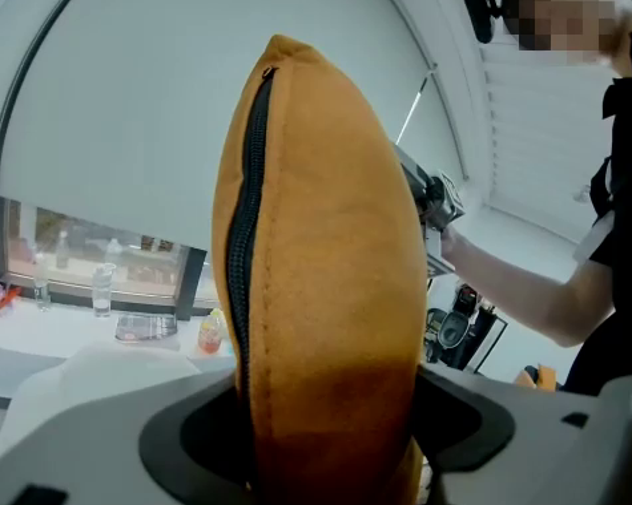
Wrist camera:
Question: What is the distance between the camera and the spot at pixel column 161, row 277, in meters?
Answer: It's 0.940 m away.

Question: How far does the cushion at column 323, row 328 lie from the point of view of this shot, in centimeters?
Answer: Its depth is about 5.7 cm.

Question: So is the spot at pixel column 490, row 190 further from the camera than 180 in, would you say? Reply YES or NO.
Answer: NO.

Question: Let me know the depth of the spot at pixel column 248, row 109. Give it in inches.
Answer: It's about 2.5 in away.

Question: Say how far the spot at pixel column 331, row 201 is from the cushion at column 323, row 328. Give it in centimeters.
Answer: Approximately 4.0 cm.

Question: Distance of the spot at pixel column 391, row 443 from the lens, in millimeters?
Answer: About 58 mm.

